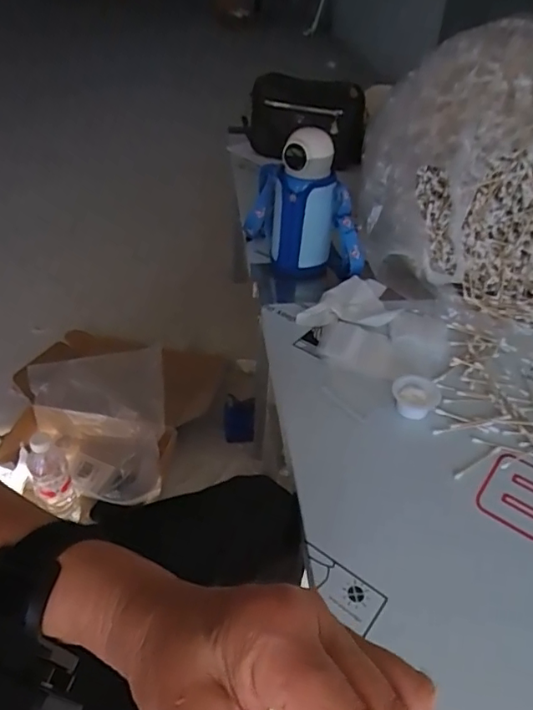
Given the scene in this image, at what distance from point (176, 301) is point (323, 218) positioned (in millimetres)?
839

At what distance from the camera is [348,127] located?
1.104m

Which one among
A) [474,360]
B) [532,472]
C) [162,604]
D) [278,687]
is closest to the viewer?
[278,687]

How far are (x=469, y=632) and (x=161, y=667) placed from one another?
33.8 cm

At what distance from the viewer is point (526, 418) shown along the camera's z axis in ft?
1.969

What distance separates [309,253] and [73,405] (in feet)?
1.972

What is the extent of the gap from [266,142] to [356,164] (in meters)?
0.301

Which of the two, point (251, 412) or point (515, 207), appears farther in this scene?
point (251, 412)

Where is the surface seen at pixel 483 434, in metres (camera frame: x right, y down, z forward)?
(0.241, 0.089, 0.585)

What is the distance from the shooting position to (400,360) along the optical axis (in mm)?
661

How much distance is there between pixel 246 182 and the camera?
47.33 inches

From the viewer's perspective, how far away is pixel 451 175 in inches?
28.77

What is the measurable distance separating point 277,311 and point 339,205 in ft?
0.620

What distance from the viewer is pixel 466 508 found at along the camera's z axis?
519mm

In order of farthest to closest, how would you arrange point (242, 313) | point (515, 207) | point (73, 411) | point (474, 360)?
point (242, 313) → point (73, 411) → point (515, 207) → point (474, 360)

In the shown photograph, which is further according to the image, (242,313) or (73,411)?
(242,313)

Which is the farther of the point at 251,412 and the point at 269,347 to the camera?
the point at 251,412

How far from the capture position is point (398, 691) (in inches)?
7.41

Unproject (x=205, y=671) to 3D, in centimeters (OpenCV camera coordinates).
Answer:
(-2.2, 11.1, 18.4)

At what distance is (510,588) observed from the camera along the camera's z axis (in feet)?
1.499

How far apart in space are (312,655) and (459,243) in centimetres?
67.9

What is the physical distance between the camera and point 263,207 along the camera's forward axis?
84.2 cm

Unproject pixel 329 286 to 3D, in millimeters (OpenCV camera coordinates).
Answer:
(96, -105, 803)
